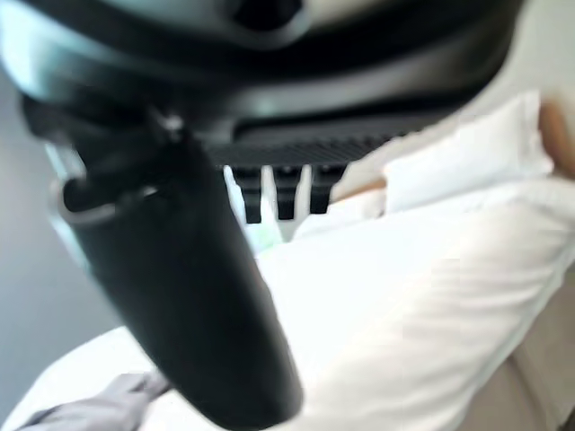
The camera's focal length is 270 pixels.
Compute the depth difference, the surface at [457, 283] minus the surface at [320, 400]. In centimeters, please.
13.6
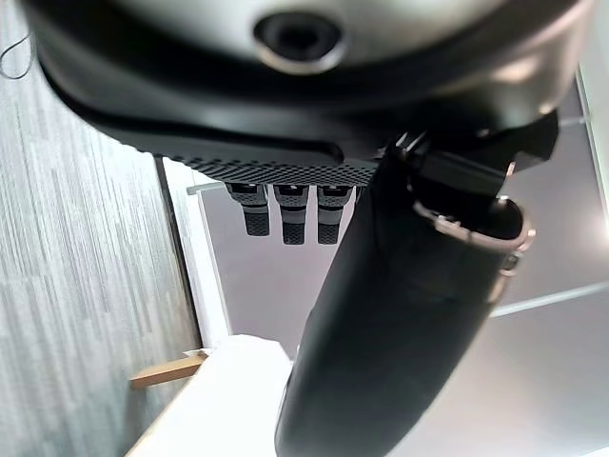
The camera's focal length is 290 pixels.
Compute the depth difference, the surface at [503, 172] minus the surface at [528, 23]. In centimeters, please.
2.1
